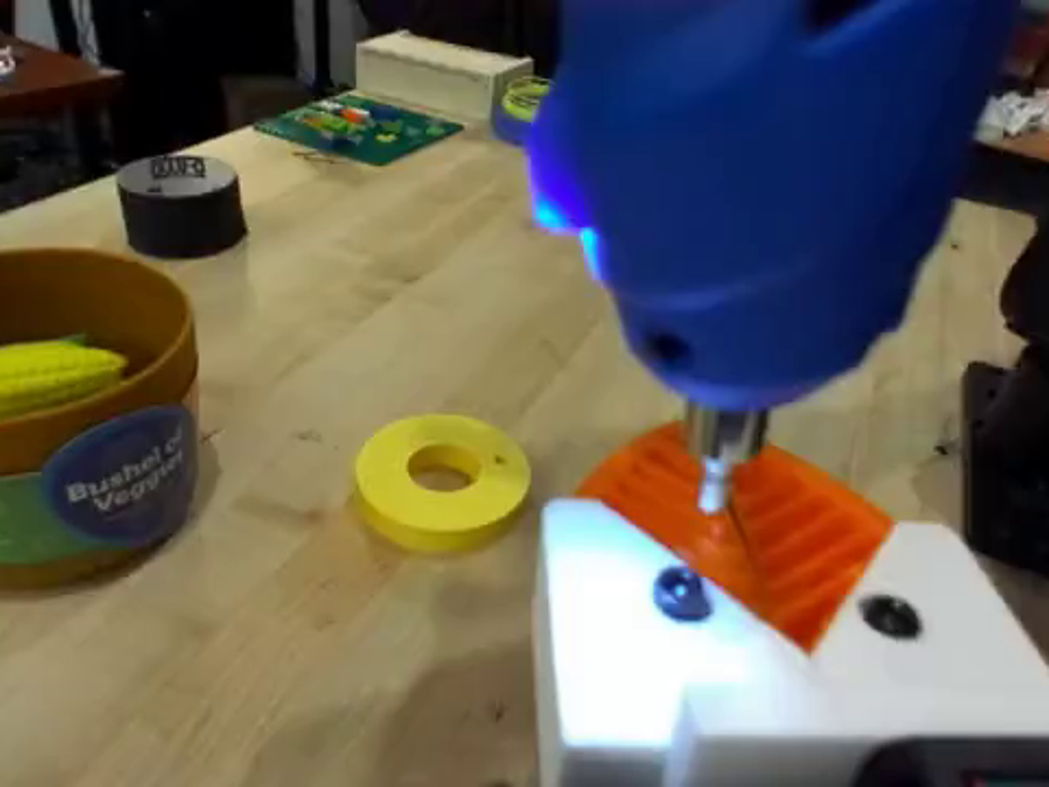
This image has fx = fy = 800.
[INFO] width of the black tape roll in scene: 82 millimeters
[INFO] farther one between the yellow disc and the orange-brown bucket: the yellow disc
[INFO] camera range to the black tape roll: 564 millimeters
